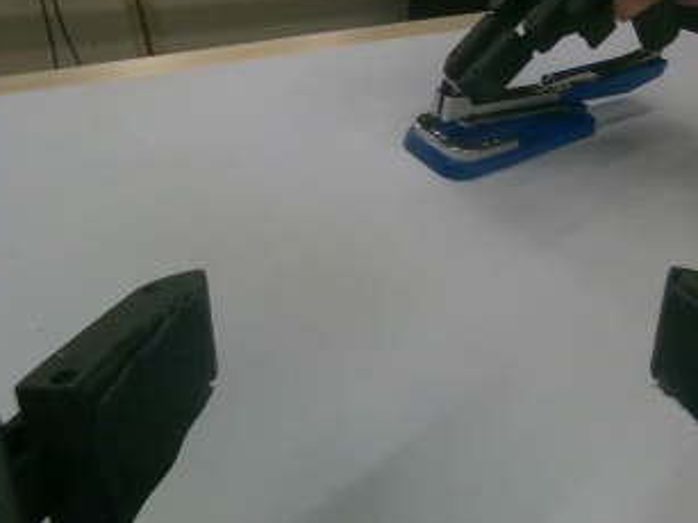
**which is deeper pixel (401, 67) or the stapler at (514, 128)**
Pixel (401, 67)

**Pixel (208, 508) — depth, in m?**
0.145 metres

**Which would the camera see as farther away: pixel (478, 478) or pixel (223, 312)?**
Pixel (223, 312)

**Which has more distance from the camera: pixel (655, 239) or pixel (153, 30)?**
Pixel (153, 30)

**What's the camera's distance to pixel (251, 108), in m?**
0.335 metres

